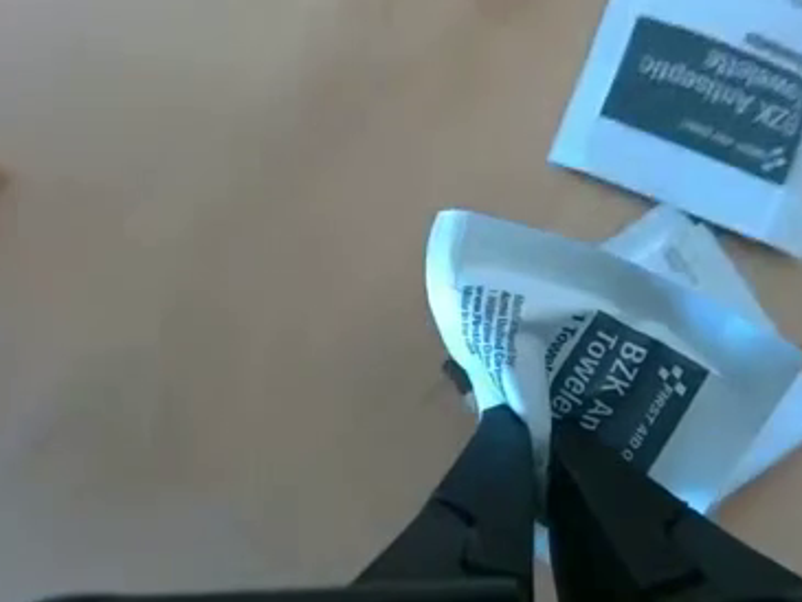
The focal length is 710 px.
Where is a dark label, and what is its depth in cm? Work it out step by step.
Position in the image: (702, 95)
Edges: (622, 63), (800, 133)
Span in the image = √((800 − 622)² + (133 − 63)²) = 191 px
Real span ≈ 3.7 cm
Depth = focal length × real span / span in the image = 710 × 3.7 / 191 = 13.8 cm
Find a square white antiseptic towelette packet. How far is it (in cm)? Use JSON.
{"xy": [741, 42], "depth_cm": 13.4}
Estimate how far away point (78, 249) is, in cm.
13.4
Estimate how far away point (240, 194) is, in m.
0.14
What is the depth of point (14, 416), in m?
0.14
